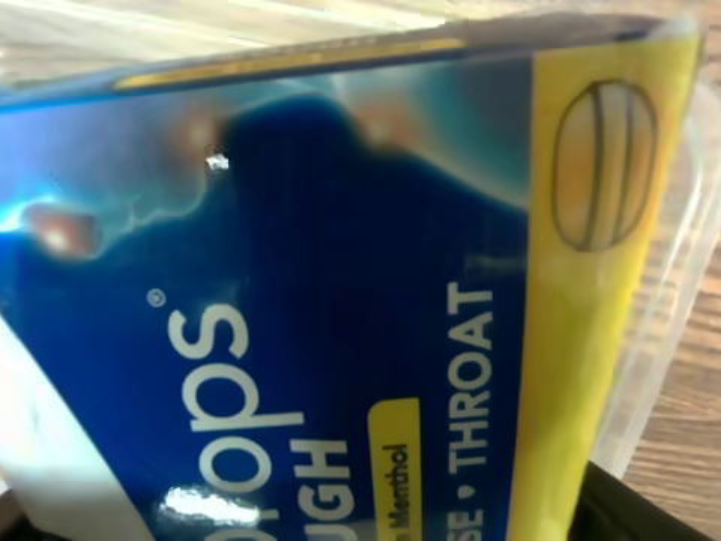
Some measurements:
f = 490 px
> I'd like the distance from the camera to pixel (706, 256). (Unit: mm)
It's 194 mm away.
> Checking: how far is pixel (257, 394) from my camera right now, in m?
Around 0.050 m.
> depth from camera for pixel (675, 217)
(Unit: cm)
Pixel (675, 217) sits about 19.2 cm away.
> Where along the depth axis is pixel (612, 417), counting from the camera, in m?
Somewhere near 0.211 m.
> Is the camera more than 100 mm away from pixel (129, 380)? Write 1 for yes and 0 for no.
0
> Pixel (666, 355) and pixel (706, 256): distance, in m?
Looks like 0.041 m.
